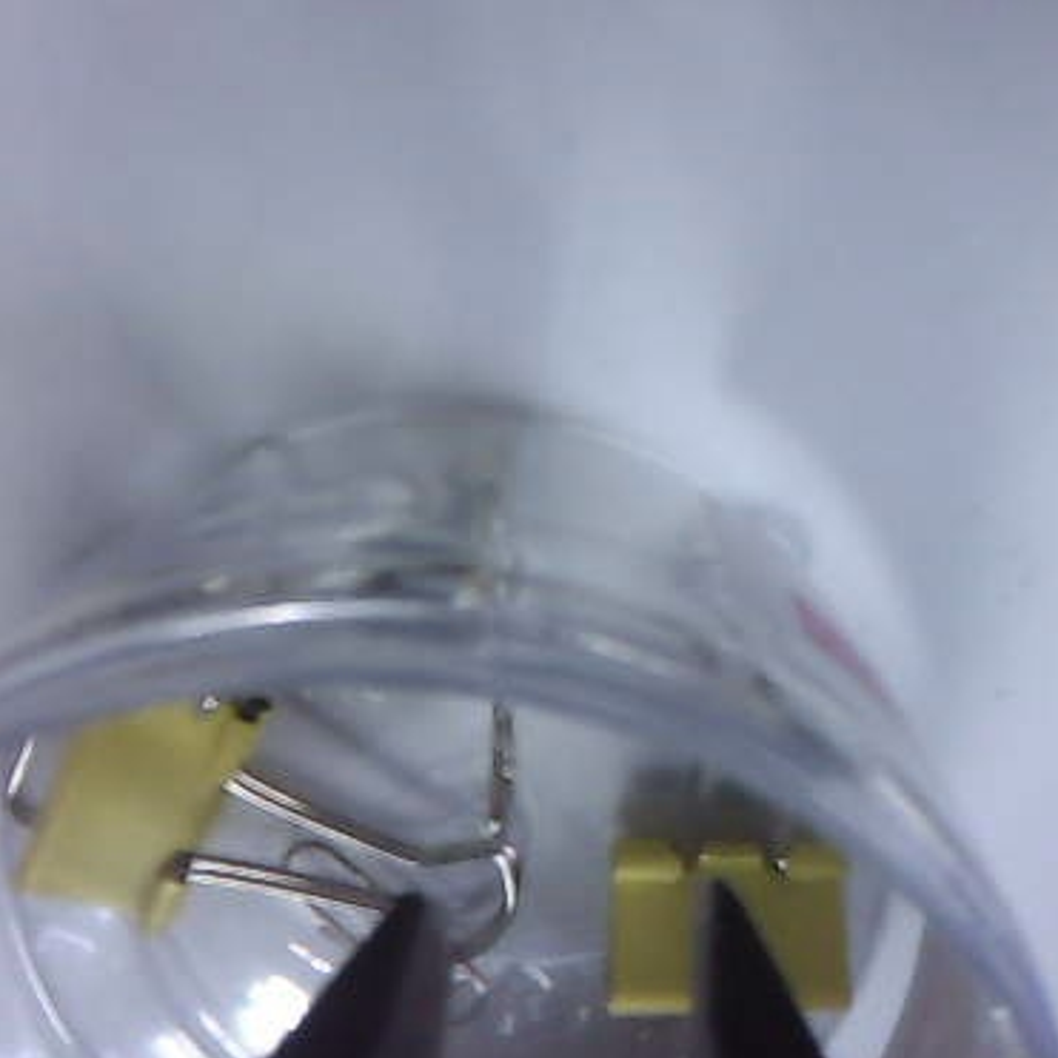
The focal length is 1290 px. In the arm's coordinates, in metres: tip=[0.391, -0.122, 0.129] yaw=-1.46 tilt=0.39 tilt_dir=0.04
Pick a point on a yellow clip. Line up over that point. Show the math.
Yellow clip: at (135, 802)
Going straight down, the gripper lands at: (599, 731)
Gap right in the picture ≈ -0.047 m
Gap up in the picture ≈ -0.008 m
Picture right, in the arm's axes = (cos(yaw), sin(yaw)) = (cos(-1.46), sin(-1.46)) = (0.111, -0.994)
Picture up, in the arm's axes = (-sin(yaw), cos(yaw)) = (0.994, 0.111)
Move = gap right × picture right + gap up × picture up = -0.047 × (0.111, -0.994) + (-0.008) × (0.994, 0.111) = (-0.013, 0.046) m
Goal = tip + move = (0.391, -0.122) + (-0.013, 0.046) = (0.378, -0.076) m
Length of the move = √((-0.013)² + 0.046²) = 0.048 m
Lined up before moving (within 0.02 m)? 0.048 ≥ 0.02, so no
